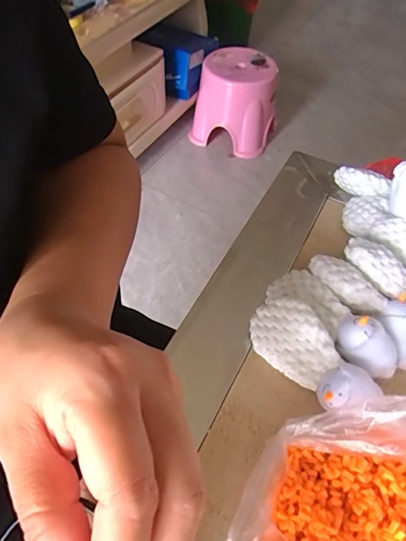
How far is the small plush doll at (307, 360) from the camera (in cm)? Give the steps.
Opposite edges: (261, 304), (351, 406)
Actual size: about 8.3 cm
Apparent size = sqrt((351 - 261)^2 + (406 - 304)^2) = 136 px
Focal length: about 420 px
Distance from the camera = focal length * actual size / apparent size = 420 * 8.3 / 136 = 25.6 cm
